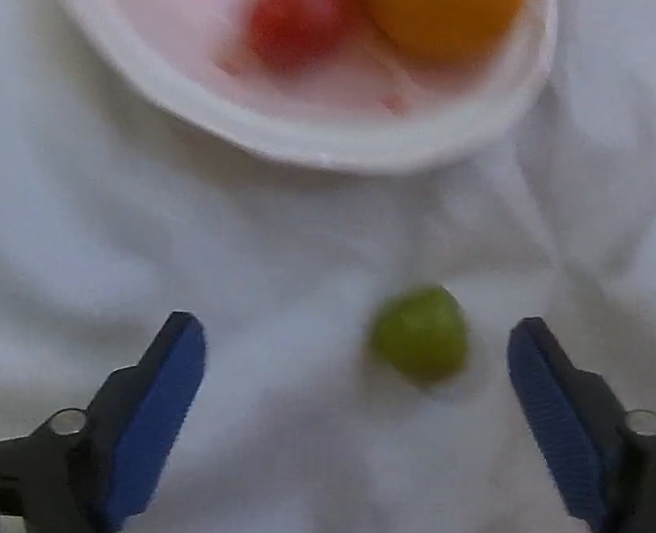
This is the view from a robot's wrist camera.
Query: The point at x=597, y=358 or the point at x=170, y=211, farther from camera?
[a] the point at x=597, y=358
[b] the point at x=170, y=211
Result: a
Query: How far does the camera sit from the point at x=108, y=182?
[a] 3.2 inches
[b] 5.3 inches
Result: b
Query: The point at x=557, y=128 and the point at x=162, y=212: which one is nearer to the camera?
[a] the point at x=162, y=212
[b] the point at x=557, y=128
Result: a
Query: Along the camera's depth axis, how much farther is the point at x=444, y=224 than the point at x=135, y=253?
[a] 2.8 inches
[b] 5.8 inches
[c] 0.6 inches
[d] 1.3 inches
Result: d
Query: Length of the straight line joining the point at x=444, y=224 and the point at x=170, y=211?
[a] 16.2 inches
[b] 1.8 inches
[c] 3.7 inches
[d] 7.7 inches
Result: c
